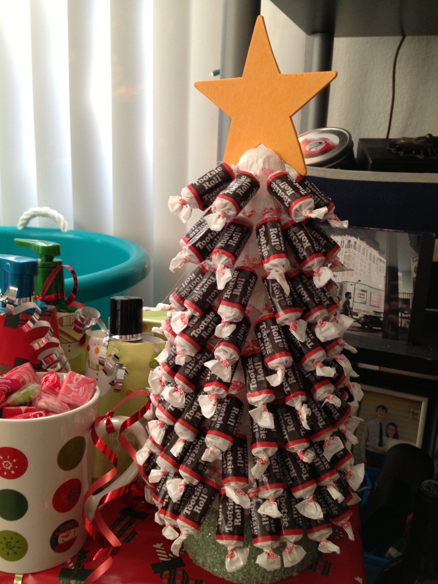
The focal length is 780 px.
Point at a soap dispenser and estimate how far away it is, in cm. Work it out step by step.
Pixel: (49, 273)
Opposite edges: (36, 239), (63, 311)
Size in pixels = √((63 - 36)² + (311 - 239)²) = 77 px
Actual size ≈ 5.2 cm
Distance = focal length × actual size / size in pixels = 780 × 5.2 / 77 = 52.7 cm
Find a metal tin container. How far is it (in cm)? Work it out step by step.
Pixel: (328, 148)
Opposite edges: (298, 139), (354, 156)
Size in pixels = √((354 - 298)² + (156 - 139)²) = 59 px
Actual size ≈ 5.1 cm
Distance = focal length × actual size / size in pixels = 780 × 5.1 / 59 = 67.4 cm
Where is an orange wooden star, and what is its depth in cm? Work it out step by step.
Pixel: (265, 103)
Opposite edges: (259, 16), (267, 147)
Size in pixels = √((267 - 259)² + (147 - 16)²) = 131 px
Actual size ≈ 7.5 cm
Distance = focal length × actual size / size in pixels = 780 × 7.5 / 131 = 44.7 cm
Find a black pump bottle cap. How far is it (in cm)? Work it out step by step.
Pixel: (126, 318)
Opposite edges: (125, 296), (126, 340)
Size in pixels = √((126 - 125)² + (340 - 296)²) = 44 px
Actual size ≈ 2.9 cm
Distance = focal length × actual size / size in pixels = 780 × 2.9 / 44 = 51.4 cm
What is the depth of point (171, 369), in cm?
44.7
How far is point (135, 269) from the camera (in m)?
0.837
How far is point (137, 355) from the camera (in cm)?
51.2
